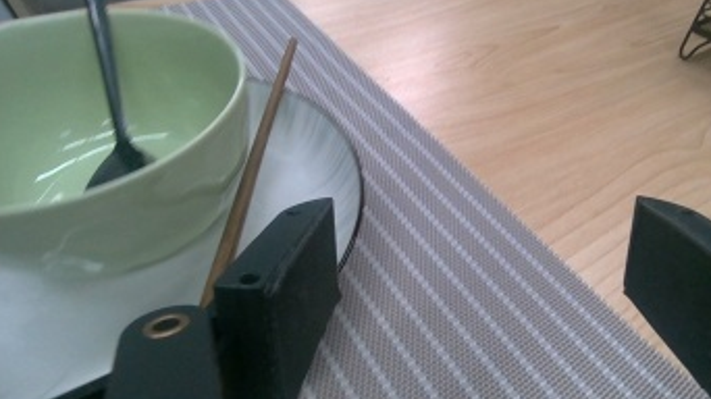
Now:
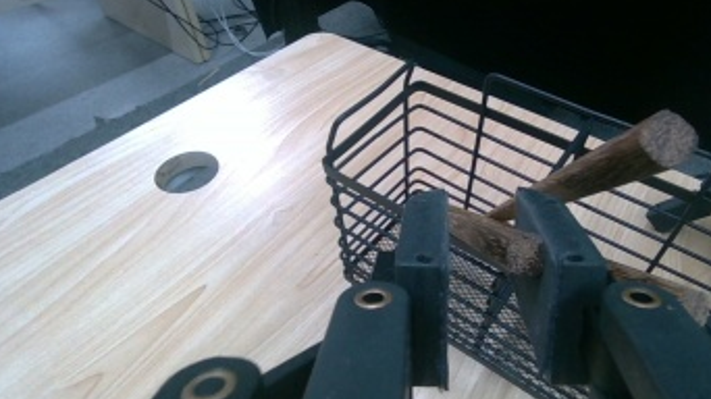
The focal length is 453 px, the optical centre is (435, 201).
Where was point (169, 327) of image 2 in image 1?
[538, 38]
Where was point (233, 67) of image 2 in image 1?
hidden
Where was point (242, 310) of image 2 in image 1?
[590, 44]
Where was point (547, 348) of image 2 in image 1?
on the gripper
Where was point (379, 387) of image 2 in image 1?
on the gripper
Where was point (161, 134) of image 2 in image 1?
out of view
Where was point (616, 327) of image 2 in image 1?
on the gripper
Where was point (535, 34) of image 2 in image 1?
out of view
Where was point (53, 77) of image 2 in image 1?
out of view
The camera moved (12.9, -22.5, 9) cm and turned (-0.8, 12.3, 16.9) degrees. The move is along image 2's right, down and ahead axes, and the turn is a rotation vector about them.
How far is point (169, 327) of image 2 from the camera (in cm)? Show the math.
Match in image 1: (538, 38)
Lens distortion: small
With the camera's turn undone = (538, 38) rotated by (0.8, -12.3, -16.9) degrees = (389, 25)
Shift in y = 25 - 327 = -302 px
Pixels from centre = 25 - 201 = -176 px
Depth = (focal length × move down - pixels from centre × move ahead) / shift = (453 × (-22.5) - (-176) × 9) / (-302) = (-10192.5 - (-1584)) / (-302) = -8608.5 / (-302) = 28.5 cm
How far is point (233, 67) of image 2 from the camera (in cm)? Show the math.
Match in image 1: hidden, so can't triangulate
Depth by eye ≈ 154.0 cm
